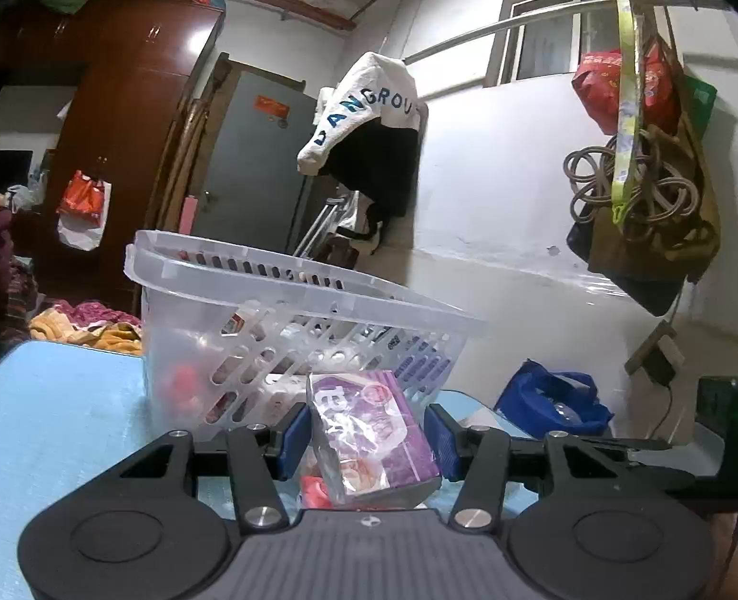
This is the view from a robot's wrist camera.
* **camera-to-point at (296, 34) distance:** 7.9 ft
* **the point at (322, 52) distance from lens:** 8.4 ft
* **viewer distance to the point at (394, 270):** 4.7 ft
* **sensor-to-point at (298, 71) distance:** 8.2 ft
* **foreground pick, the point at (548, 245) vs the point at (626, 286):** The point at (626, 286)
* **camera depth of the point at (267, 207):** 8.4 ft
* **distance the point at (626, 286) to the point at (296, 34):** 10.4 ft
